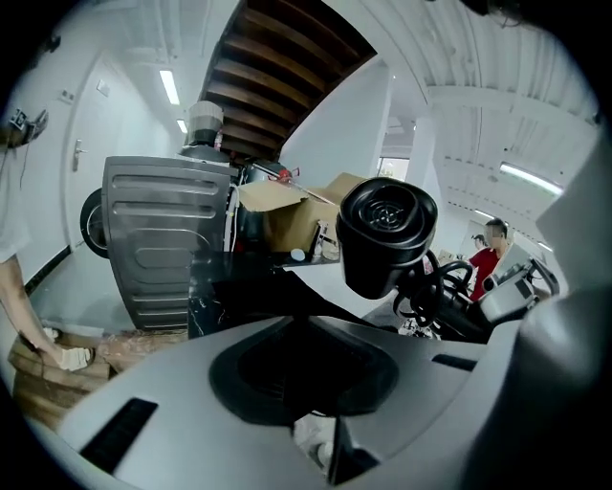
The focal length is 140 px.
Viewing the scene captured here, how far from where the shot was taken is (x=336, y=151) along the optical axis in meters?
1.348

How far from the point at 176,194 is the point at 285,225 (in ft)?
1.649

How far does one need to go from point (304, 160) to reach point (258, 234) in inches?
45.08

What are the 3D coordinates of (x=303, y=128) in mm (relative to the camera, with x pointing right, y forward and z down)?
(-12, 1781, -1689)

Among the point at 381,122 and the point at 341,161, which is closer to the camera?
the point at 381,122

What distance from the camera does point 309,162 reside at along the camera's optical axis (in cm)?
168.2

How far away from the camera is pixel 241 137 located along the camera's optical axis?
171.6 cm

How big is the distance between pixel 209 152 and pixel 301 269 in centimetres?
130.5

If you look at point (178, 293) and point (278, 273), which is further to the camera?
point (178, 293)

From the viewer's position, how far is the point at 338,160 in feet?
4.362

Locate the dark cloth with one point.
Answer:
[267,298]

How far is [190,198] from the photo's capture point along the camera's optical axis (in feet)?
1.449

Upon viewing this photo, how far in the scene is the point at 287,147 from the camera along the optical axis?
2119 mm

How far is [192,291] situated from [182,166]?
44.0 cm

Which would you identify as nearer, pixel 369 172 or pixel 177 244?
pixel 177 244

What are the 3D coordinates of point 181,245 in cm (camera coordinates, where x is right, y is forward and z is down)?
(-49.5, 47.8, 0.5)

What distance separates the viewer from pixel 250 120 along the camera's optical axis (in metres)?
1.494

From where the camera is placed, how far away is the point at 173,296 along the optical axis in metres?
0.522
